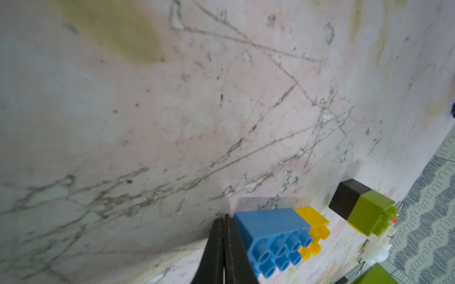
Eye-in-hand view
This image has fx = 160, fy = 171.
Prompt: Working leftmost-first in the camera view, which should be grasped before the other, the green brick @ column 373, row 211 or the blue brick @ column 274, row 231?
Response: the blue brick

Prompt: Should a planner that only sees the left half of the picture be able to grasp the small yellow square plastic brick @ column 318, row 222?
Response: no

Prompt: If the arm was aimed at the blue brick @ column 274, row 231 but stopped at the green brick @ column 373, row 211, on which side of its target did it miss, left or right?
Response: right

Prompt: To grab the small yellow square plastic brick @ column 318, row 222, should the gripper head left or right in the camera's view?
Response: right

